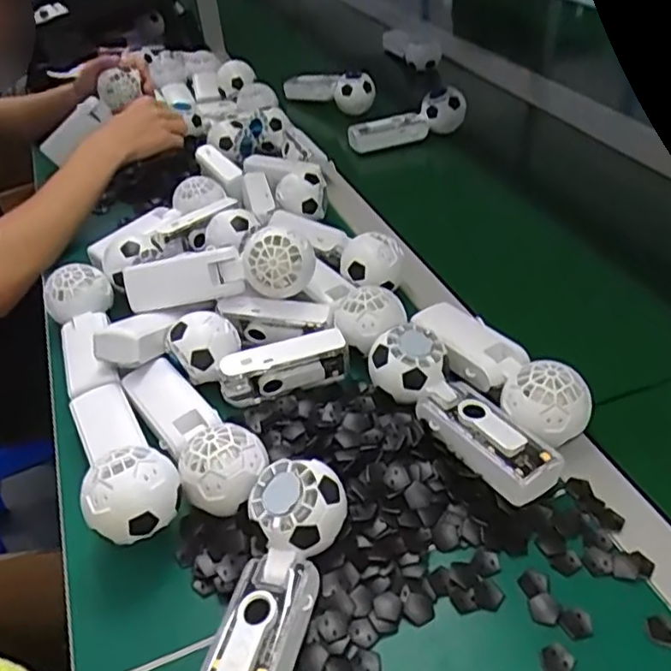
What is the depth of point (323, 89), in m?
0.974
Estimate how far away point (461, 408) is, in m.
0.458
